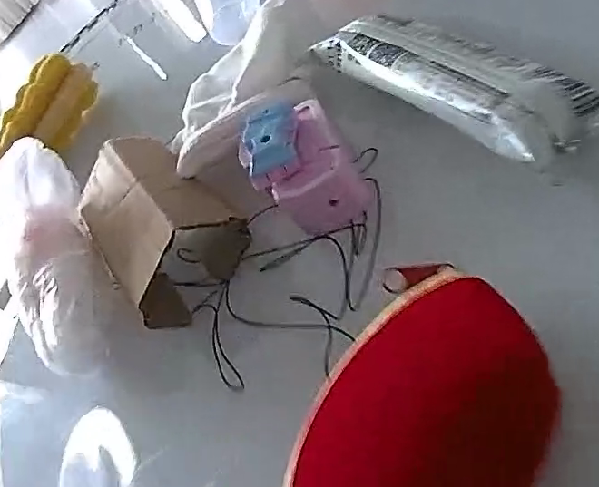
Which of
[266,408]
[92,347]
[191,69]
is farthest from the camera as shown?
[191,69]

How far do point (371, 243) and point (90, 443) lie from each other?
0.468 ft

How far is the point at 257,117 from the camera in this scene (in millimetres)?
208

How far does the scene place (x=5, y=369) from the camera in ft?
0.917

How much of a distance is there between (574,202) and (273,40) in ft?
0.512

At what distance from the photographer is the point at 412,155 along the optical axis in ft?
0.675

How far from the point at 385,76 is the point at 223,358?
11.8 centimetres

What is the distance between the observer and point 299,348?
0.185 metres

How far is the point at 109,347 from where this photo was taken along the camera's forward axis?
23.5cm

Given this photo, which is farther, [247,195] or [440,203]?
[247,195]

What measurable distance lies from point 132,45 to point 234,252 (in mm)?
275

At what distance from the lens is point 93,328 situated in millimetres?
222

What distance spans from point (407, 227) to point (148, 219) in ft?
0.324

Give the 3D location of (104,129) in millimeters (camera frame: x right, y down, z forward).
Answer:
(-132, -79, 351)

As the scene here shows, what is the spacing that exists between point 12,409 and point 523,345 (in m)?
0.256

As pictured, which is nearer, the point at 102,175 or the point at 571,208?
the point at 571,208

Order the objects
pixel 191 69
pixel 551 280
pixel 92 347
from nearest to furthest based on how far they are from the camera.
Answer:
pixel 551 280
pixel 92 347
pixel 191 69

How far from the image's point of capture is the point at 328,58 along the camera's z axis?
9.09 inches

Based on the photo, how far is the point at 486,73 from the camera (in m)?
0.171

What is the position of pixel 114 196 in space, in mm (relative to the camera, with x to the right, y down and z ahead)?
(-82, -23, 236)

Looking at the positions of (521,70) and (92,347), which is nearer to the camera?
(521,70)

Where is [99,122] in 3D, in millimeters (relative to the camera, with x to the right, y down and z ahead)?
(-140, -86, 362)

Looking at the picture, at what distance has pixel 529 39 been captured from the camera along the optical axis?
21.3cm
